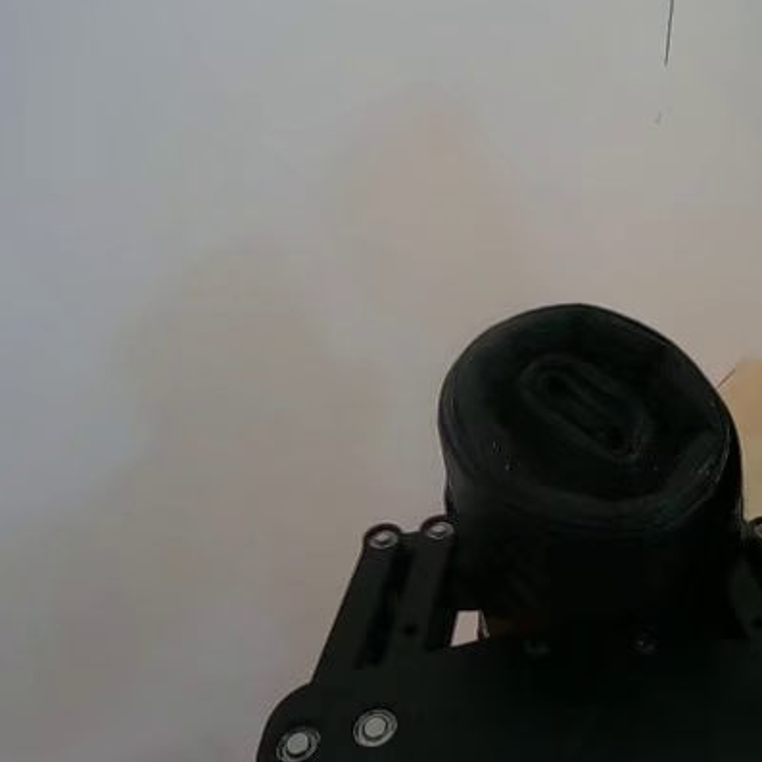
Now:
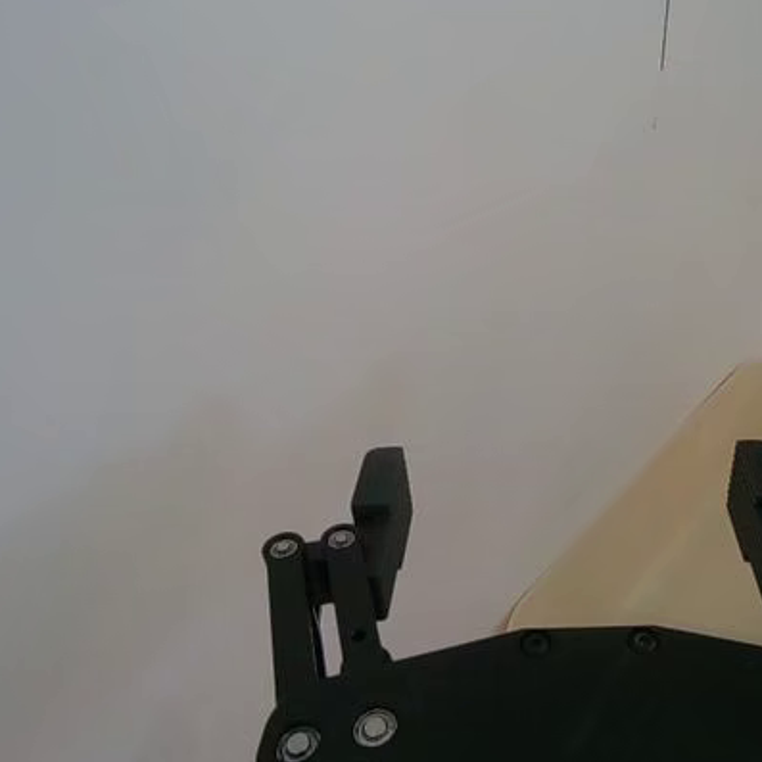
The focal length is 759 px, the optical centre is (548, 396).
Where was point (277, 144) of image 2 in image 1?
[283, 134]
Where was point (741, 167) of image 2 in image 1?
[745, 164]
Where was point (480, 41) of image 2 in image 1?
[486, 33]
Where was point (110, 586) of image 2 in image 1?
[114, 578]
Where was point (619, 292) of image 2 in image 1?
[622, 288]
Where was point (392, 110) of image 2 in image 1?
[398, 101]
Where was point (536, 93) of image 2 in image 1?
[541, 86]
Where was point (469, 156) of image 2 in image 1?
[474, 149]
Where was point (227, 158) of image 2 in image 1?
[233, 147]
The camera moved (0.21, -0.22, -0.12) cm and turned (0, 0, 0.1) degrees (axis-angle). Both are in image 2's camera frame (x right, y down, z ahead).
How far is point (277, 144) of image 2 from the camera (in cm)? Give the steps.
In image 1: (283, 134)
Lens distortion: small
With the camera's turn undone = (283, 134) rotated by (0, 0, -0.1) degrees = (283, 134)
Disparity in y = 134 - 144 = -10 px
Pixels from centre = 134 - 396 = -262 px
Depth = (focal length * move down - pixels from centre * move ahead) / disparity = (759 * (-0.22) - (-262) * (-0.12)) / (-10) = (-166.98 - 31.44) / (-10) = -198.42 / (-10) = 19.8 cm
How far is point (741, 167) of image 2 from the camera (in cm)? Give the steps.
In image 1: (745, 164)
Lens distortion: small
With the camera's turn undone = (745, 164) rotated by (0, 0, -0.1) degrees = (745, 164)
Disparity in x = 745 - 741 = 4 px, too small to triangulate
Estimated depth ≈ 48.7 cm
